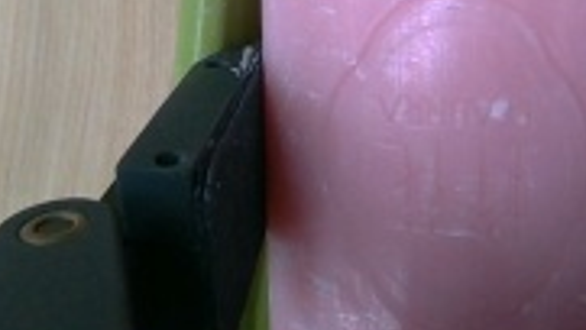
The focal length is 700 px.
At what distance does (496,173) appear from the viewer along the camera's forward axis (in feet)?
0.26

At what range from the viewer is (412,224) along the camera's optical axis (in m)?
0.08

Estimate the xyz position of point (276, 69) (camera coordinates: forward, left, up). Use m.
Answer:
(0.084, 0.002, 0.011)

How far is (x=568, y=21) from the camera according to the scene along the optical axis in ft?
0.23

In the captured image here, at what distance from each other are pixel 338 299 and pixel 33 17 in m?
0.10

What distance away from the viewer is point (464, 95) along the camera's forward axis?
0.08 metres

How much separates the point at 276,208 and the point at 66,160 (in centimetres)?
8.0

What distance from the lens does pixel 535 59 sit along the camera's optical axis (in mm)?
73

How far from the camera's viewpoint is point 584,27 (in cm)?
7.1

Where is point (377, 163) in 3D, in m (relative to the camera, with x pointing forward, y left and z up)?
(0.082, -0.010, 0.000)

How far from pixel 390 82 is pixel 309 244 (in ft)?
0.08

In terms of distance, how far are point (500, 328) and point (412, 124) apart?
0.090 feet

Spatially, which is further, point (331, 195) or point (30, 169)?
point (30, 169)

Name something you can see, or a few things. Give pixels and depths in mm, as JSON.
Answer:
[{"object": "pink rectangular soap bar", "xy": [474, 137], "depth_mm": 77}]

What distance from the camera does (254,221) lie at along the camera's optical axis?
0.288 feet

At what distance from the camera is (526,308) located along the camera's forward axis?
0.08 metres

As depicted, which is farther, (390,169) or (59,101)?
(59,101)

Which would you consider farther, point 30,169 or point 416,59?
point 30,169
